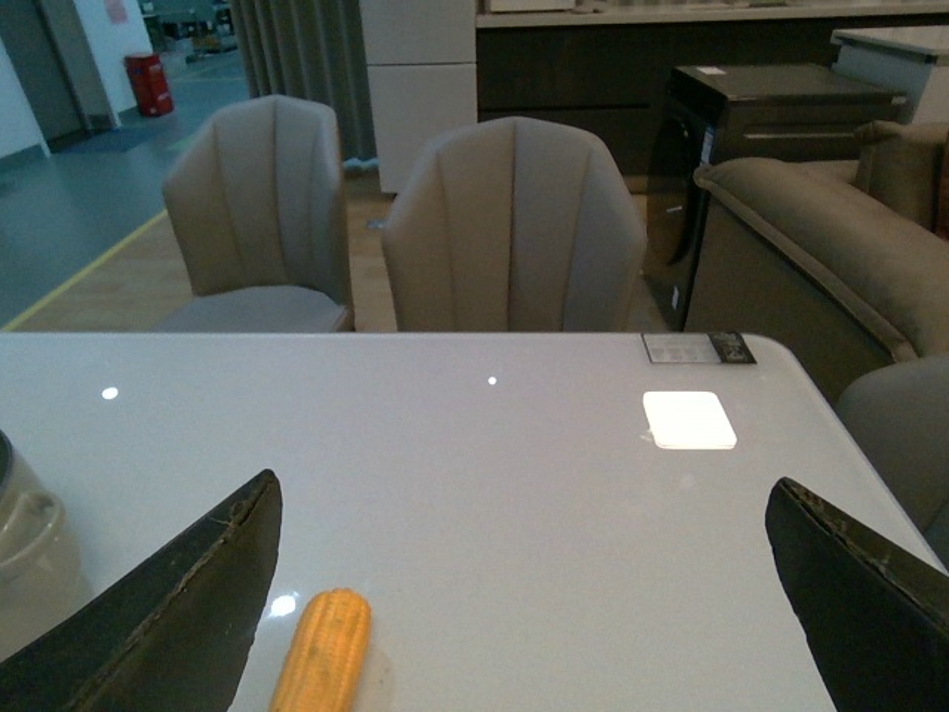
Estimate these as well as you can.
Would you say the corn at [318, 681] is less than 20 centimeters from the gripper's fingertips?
no
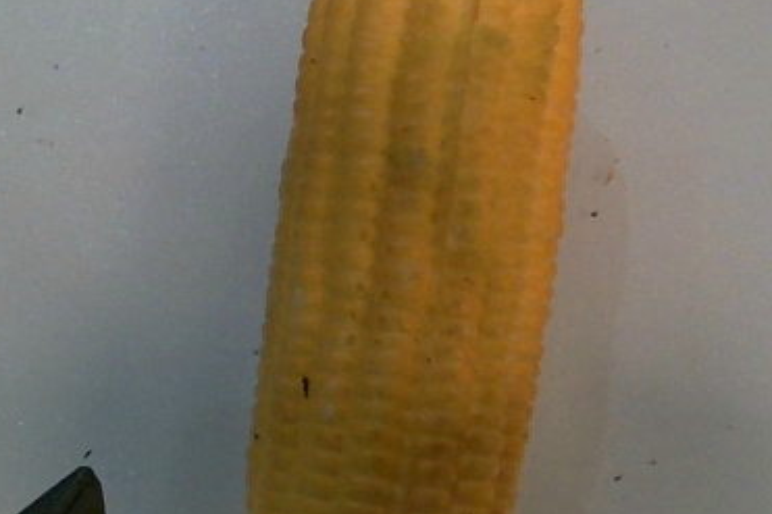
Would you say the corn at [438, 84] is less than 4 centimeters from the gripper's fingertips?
no
